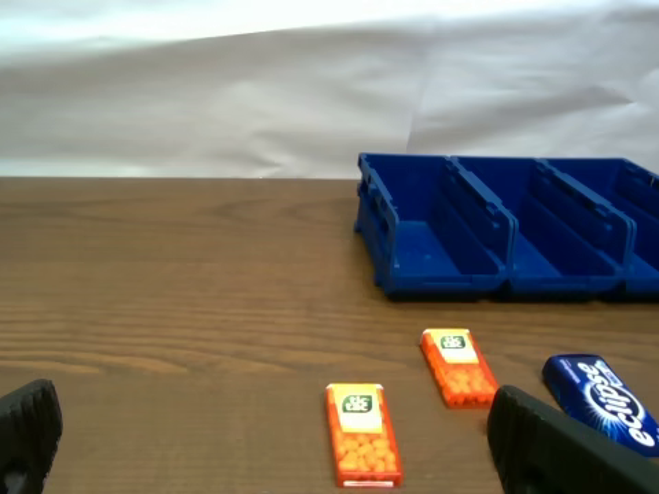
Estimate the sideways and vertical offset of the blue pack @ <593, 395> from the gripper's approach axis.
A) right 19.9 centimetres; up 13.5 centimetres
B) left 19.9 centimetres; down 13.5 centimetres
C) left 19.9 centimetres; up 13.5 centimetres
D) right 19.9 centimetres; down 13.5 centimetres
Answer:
D) right 19.9 centimetres; down 13.5 centimetres
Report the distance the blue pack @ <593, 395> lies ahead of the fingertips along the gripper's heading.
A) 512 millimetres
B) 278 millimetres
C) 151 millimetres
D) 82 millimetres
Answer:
C) 151 millimetres
